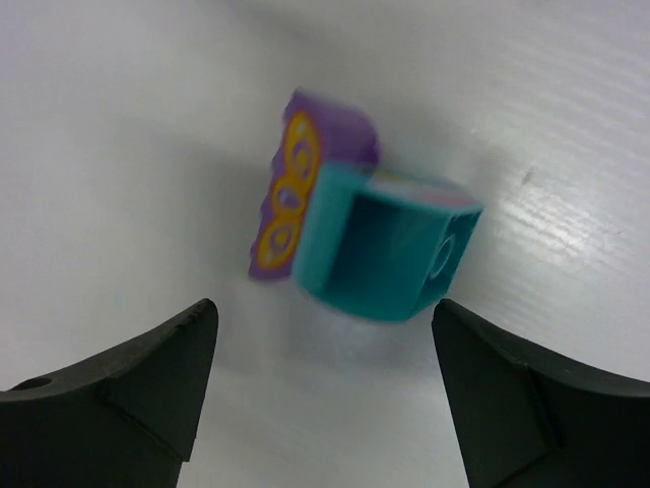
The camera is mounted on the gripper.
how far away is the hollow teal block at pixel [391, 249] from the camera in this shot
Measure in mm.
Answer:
About 102 mm from the camera.
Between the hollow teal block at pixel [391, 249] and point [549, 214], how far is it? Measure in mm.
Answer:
About 75 mm, straight-line.
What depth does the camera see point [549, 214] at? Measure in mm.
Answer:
Around 141 mm.
